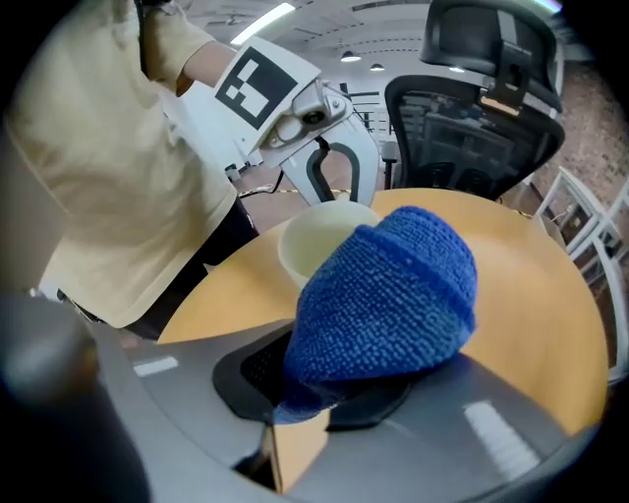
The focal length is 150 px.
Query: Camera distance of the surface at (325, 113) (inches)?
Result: I'd say 3.6in.
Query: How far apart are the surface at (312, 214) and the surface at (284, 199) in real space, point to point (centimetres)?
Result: Around 171.5cm, point to point.
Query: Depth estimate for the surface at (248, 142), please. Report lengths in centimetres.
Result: Maybe 10.9cm.
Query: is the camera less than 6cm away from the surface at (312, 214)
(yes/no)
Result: No
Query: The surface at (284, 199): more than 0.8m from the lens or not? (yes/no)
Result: Yes
